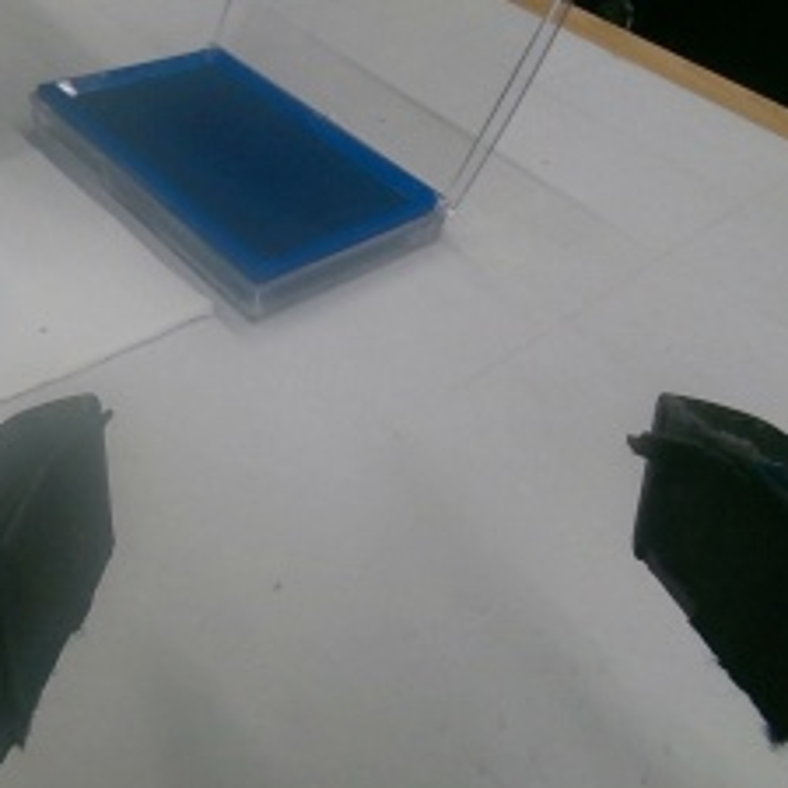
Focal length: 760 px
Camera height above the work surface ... 15 centimeters
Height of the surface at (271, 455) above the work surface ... 0 centimeters
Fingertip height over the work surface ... 7 centimeters
